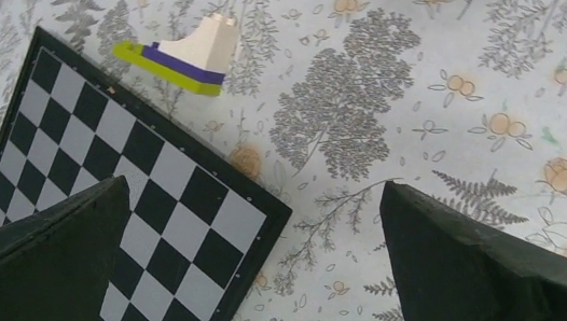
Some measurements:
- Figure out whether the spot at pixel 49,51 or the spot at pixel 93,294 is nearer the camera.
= spot at pixel 93,294
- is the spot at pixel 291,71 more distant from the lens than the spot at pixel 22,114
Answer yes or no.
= no
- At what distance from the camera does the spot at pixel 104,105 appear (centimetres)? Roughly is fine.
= 40
